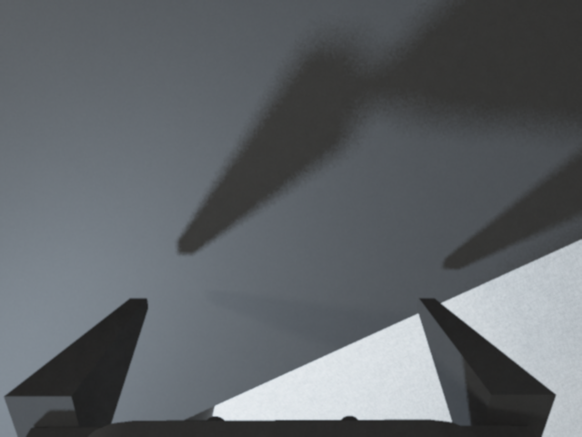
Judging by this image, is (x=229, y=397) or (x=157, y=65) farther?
(x=229, y=397)

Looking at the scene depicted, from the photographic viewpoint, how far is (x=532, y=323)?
1.316 meters

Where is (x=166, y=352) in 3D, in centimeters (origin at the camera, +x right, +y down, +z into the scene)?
(-5.9, 6.4, 21.3)

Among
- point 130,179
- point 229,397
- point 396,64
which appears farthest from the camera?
point 229,397

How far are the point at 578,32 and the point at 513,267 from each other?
91 millimetres

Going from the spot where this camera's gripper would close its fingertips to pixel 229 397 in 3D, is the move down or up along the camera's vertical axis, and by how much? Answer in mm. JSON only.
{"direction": "down", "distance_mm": 55}

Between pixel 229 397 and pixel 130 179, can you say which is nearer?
pixel 130 179

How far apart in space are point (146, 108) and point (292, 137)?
0.054 metres

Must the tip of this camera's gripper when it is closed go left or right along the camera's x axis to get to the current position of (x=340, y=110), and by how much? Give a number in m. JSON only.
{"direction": "right", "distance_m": 0.021}

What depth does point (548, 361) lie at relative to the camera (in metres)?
1.375

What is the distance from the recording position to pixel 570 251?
3.976ft

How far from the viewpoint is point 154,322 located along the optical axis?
8.11 inches

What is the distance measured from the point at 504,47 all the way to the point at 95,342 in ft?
0.549

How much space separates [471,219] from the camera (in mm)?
180

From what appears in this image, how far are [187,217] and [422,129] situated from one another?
3.84 inches

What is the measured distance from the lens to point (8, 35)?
0.508ft

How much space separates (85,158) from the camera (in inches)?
6.82

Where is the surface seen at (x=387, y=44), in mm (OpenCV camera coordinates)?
(33, -59, 153)

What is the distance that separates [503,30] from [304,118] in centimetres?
7.3

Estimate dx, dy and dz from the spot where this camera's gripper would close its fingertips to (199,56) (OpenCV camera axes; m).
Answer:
(-0.029, -0.090, -0.026)

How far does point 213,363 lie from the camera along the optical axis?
21.6cm

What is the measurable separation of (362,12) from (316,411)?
1516mm

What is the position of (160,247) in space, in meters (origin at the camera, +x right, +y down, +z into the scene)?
(-0.055, 0.012, 0.189)

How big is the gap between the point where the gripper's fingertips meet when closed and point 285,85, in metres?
0.085

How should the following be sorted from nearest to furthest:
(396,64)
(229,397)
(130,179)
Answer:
1. (396,64)
2. (130,179)
3. (229,397)

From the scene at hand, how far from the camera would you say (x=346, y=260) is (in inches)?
7.46

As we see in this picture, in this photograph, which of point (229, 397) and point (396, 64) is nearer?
point (396, 64)
